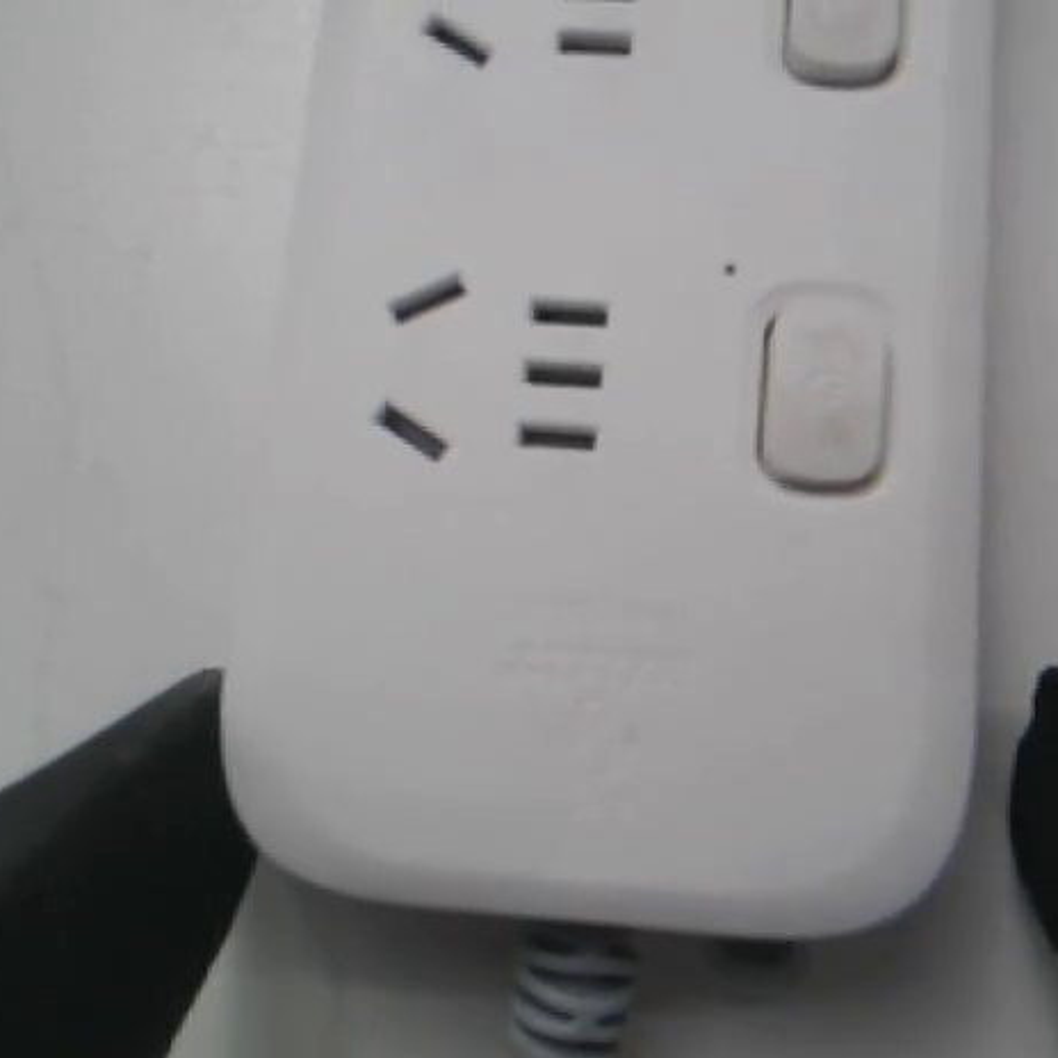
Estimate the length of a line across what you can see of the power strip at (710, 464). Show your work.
Actual size ≈ 6.4 cm
Edges: (269, 454), (977, 471)
Apparent size = √((977 − 269)² + (471 − 454)²) = 708 px
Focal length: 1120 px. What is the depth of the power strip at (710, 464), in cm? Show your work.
Depth = focal length × actual size / apparent size = 1120 × 6.4 / 708 = 10.1 cm
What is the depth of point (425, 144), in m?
0.11
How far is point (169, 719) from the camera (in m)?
0.10
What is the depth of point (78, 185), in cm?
14.9
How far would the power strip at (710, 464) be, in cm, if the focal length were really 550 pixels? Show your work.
Depth = focal length × actual size / apparent size = 550 × 6.4 / 708 = 5.0 cm
